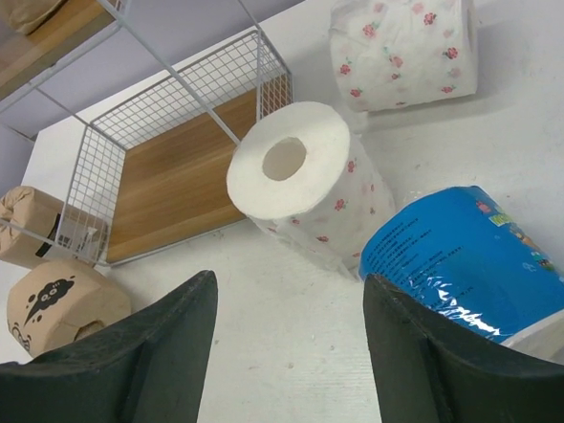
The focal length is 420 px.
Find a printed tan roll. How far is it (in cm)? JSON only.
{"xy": [68, 301], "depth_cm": 43.5}
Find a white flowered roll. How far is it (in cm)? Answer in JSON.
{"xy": [307, 187], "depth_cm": 30.6}
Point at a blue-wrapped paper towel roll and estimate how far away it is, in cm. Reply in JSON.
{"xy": [450, 251], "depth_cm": 24.1}
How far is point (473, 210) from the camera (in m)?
0.254
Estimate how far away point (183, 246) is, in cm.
51.7
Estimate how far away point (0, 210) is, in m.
0.554
